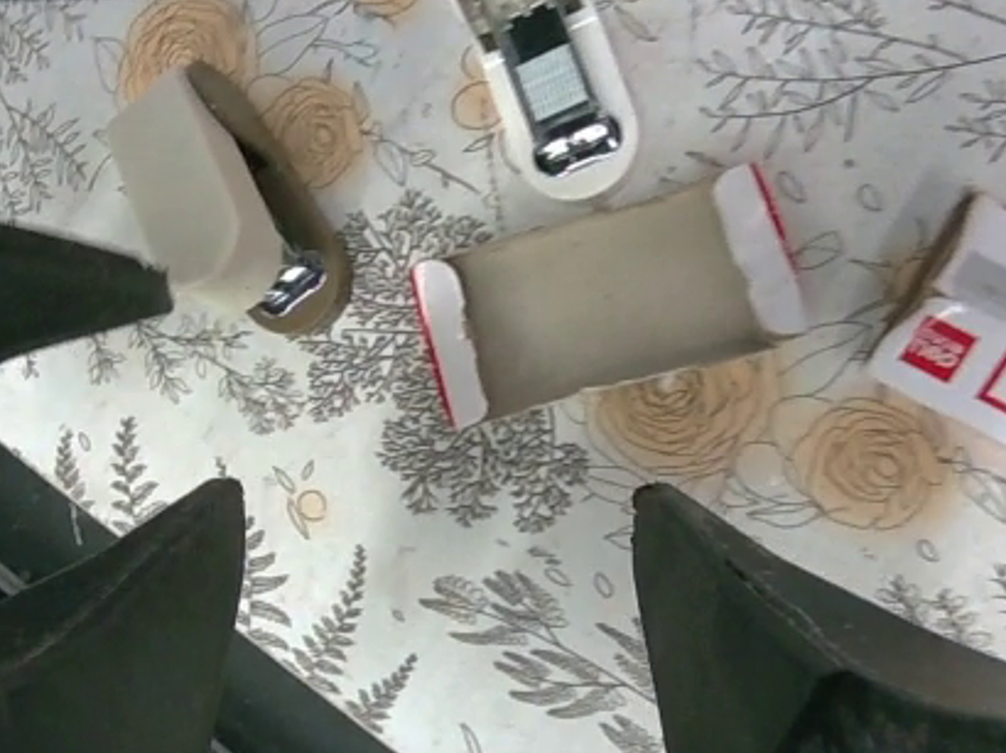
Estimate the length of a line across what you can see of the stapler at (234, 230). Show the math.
True size: about 6.2 cm
Opposite edges: (146, 94), (301, 333)
Apparent size = sqrt((301 - 146)^2 + (333 - 94)^2) = 285 px
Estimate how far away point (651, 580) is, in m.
0.138
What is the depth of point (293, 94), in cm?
23.4
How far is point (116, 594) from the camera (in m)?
0.097
